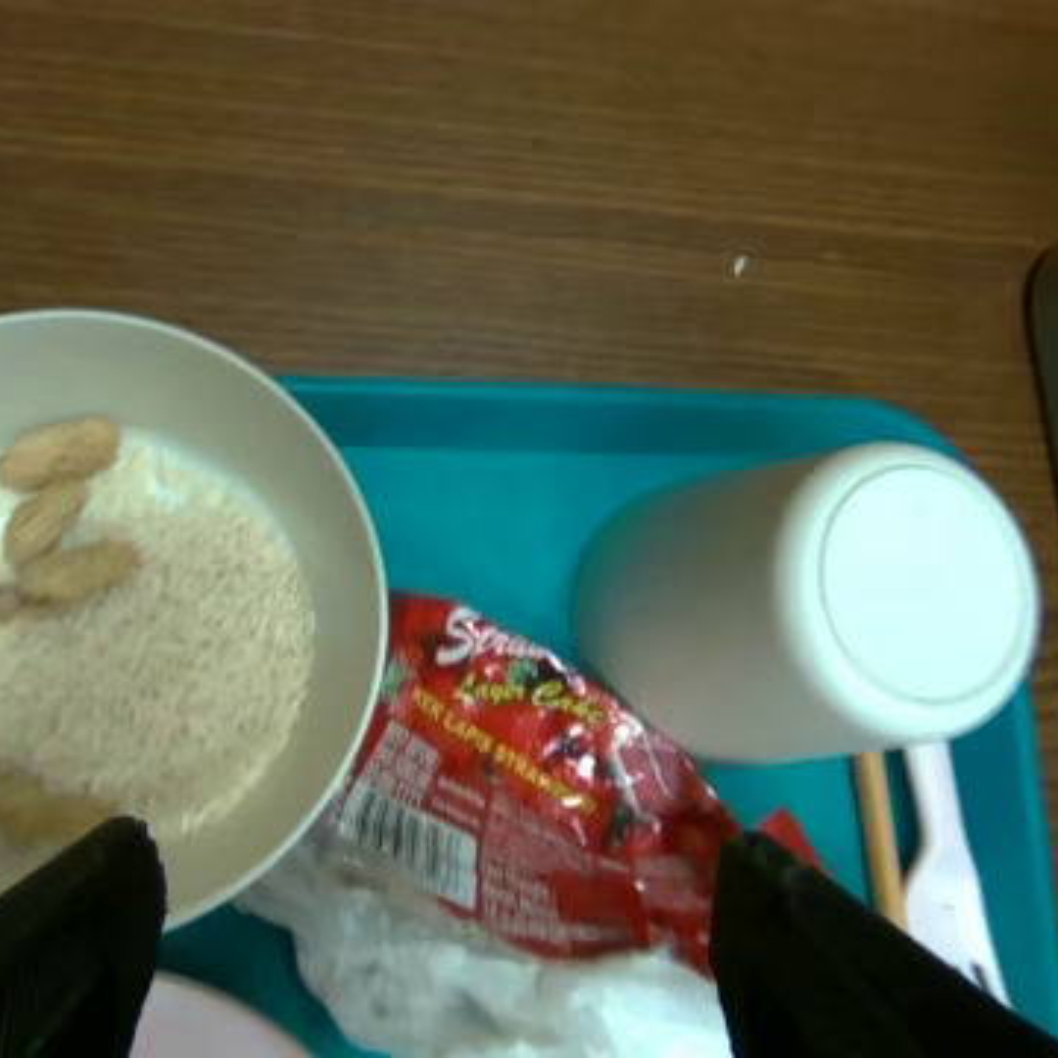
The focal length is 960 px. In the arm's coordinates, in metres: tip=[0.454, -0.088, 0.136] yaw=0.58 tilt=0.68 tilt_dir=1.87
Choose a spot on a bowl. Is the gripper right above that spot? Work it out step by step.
Bowl: pixel (30, 368)
Where the gripper would land: (325, 797)
Offset right in the picture ≈ -0.063 m
Offset up in the picture ≈ 0.086 m
Picture right, in the arm's axes = (cos(yaw), sin(yaw)) = (cos(0.58), sin(0.58)) = (0.836, 0.548)
Picture up, in the arm's axes = (-sin(yaw), cos(yaw)) = (-0.548, 0.836)
Move = offset right × picture right + offset up × picture up = -0.063 × (0.836, 0.548) + 0.086 × (-0.548, 0.836) = (-0.100, 0.037) m
Target = tip + move = (0.454, -0.088) + (-0.100, 0.037) = (0.354, -0.051) m
Length of the move = √((-0.100)² + 0.037²) = 0.107 m
Lined up (within 0.02 m)? 0.107 ≥ 0.02, so no
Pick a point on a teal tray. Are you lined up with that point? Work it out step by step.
Teal tray: pixel (501, 468)
Where the gripper would land: (325, 797)
Offset right in the picture ≈ 0.048 m
Offset up in the picture ≈ 0.081 m
Picture right, in the arm's axes = (cos(yaw), sin(yaw)) = (cos(0.58), sin(0.58)) = (0.836, 0.548)
Picture up, in the arm's axes = (-sin(yaw), cos(yaw)) = (-0.548, 0.836)
Move = offset right × picture right + offset up × picture up = 0.048 × (0.836, 0.548) + 0.081 × (-0.548, 0.836) = (-0.004, 0.094) m
Target = tip + move = (0.454, -0.088) + (-0.004, 0.094) = (0.450, 0.006) m
Length of the move = √((-0.004)² + 0.094²) = 0.094 m
Lined up (within 0.02 m)? 0.094 ≥ 0.02, so no
